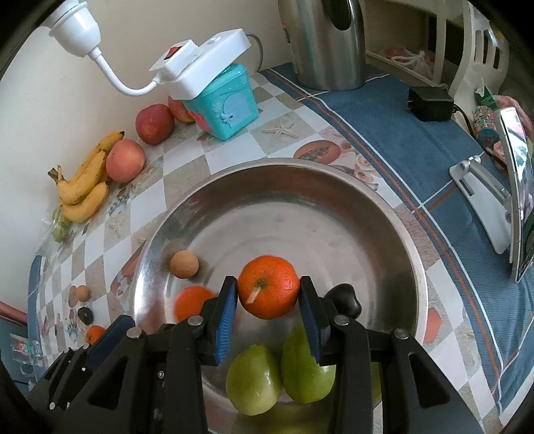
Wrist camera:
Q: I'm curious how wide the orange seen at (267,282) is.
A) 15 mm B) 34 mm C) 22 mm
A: B)
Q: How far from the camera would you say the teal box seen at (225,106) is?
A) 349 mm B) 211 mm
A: B)
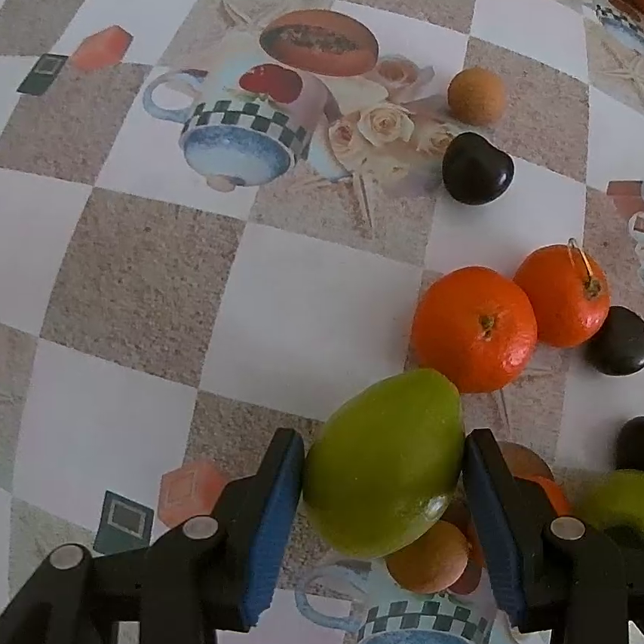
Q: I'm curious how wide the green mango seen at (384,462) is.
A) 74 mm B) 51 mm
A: B)
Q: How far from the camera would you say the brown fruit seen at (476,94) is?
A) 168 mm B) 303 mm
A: A)
